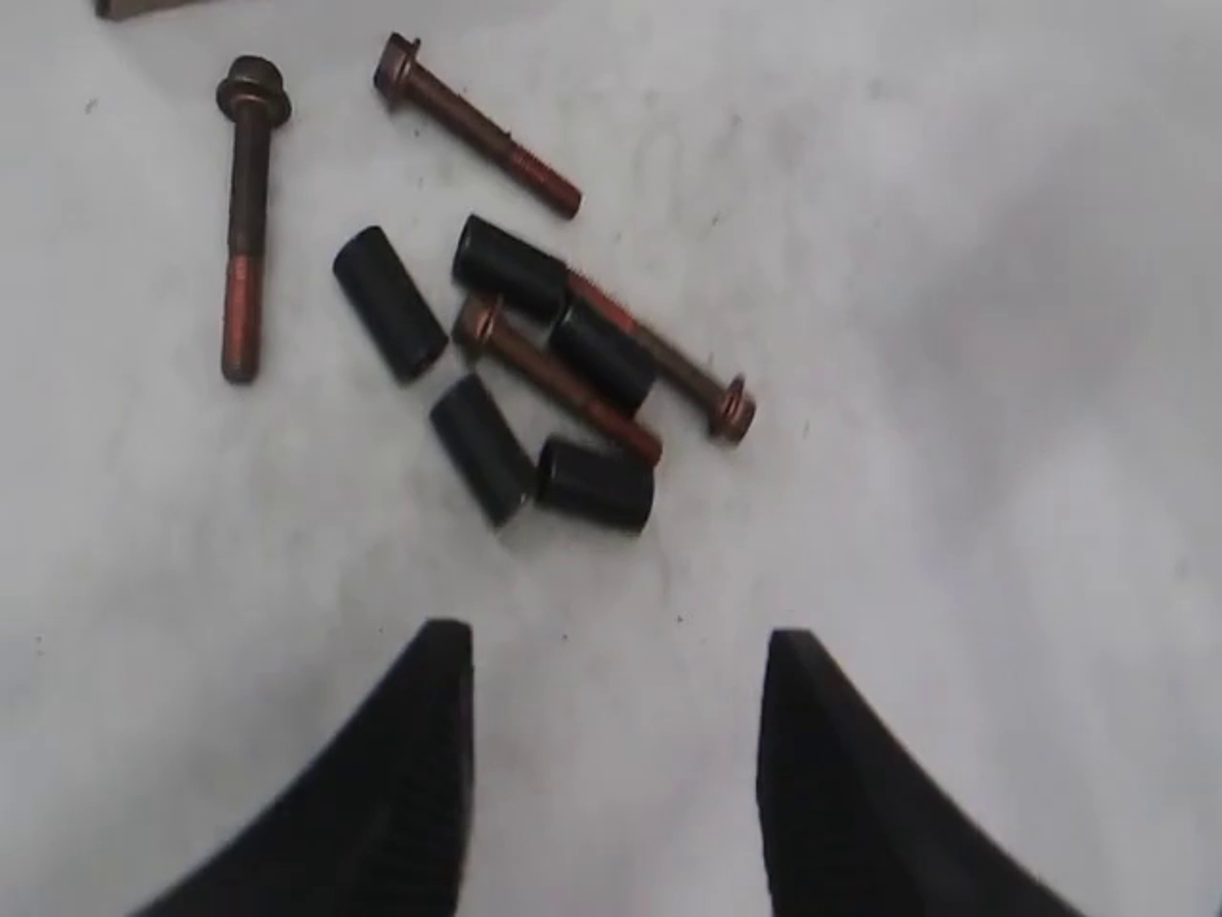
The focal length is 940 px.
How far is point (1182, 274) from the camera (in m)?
0.364
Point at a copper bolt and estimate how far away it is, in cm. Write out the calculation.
Pixel: (482, 329)
Opposite edges: (463, 309), (637, 457)
Span in the image = √((637 - 463)² + (457 - 309)²) = 228 px
Actual span ≈ 5.6 cm
Distance = focal length × actual span / span in the image = 940 × 5.6 / 228 = 23.1 cm
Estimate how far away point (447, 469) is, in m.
0.216
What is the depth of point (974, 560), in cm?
28.0
